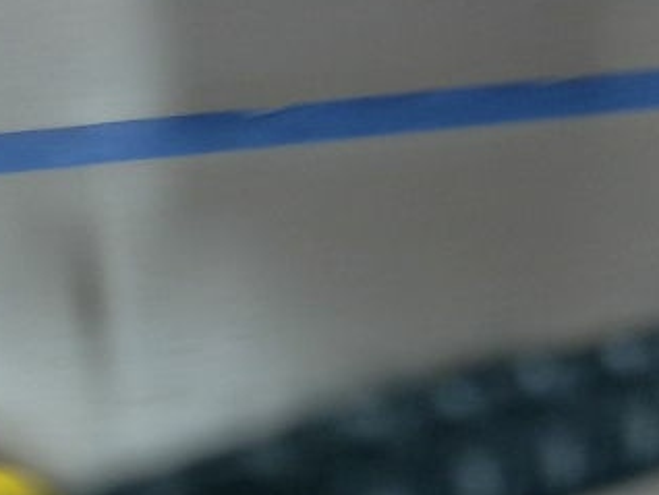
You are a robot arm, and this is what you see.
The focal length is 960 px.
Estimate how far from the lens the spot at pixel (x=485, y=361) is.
About 26.7 centimeters
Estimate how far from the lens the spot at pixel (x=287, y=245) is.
About 25.4 centimeters
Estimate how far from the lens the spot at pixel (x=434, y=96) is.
About 25.3 centimeters
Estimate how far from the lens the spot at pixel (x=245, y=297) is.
About 25.5 centimeters
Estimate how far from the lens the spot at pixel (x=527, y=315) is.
About 26.7 centimeters
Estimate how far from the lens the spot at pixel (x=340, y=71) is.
About 24.9 centimeters
